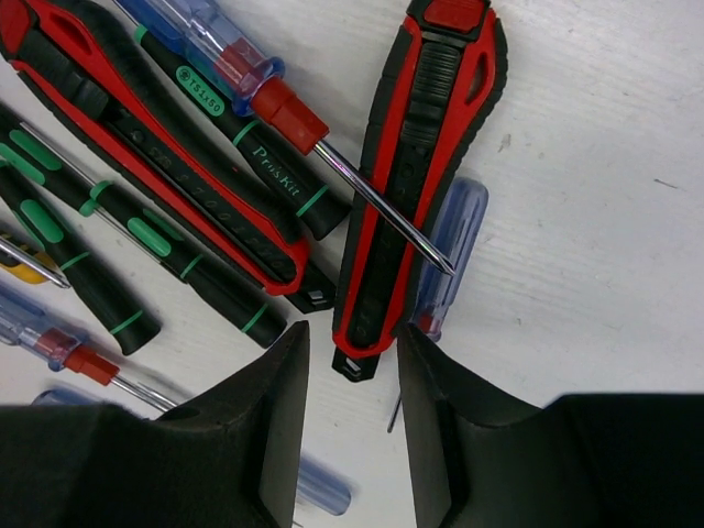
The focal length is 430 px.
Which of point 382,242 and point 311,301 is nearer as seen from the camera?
point 382,242

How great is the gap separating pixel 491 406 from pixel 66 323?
0.701ft

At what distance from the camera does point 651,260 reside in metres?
0.17

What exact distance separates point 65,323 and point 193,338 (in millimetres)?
64

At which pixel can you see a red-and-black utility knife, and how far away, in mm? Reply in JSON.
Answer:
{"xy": [440, 77], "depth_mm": 139}

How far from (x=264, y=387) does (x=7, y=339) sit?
0.18 meters

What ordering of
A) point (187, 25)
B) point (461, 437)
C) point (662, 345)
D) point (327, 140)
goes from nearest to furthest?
point (461, 437)
point (187, 25)
point (327, 140)
point (662, 345)

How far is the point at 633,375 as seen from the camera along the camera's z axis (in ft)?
0.64

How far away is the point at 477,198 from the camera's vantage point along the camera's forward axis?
0.523 ft

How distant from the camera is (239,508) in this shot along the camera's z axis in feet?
0.21

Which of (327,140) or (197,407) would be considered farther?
(327,140)

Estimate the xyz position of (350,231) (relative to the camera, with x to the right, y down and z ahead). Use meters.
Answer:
(-0.003, -0.014, 0.166)

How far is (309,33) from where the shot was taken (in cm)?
15.2

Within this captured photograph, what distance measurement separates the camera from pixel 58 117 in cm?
15.9

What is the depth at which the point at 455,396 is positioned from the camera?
84 mm

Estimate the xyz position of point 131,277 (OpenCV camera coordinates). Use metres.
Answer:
(-0.105, 0.005, 0.199)

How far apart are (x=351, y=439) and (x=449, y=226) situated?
0.13 meters

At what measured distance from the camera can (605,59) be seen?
0.15 meters

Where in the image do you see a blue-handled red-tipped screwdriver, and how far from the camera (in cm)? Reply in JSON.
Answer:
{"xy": [209, 44], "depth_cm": 14.1}
